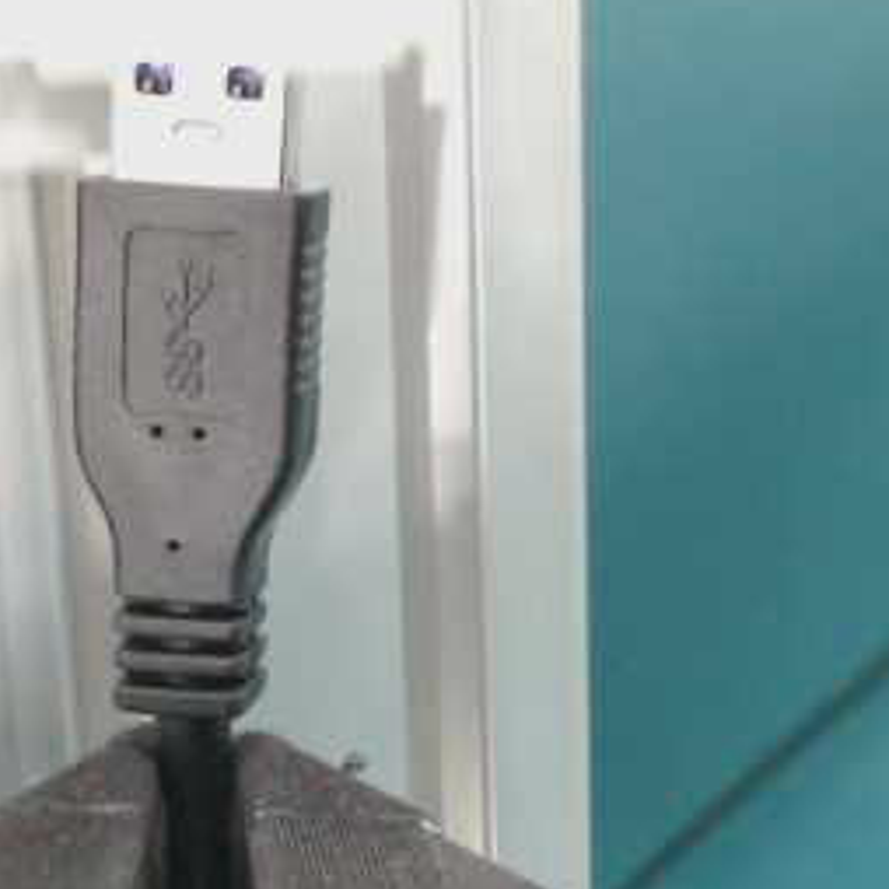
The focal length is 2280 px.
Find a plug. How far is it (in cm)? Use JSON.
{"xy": [197, 243], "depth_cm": 14.7}
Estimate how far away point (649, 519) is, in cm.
23.0
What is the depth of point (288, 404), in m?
0.150
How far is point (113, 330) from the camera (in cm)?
14.9
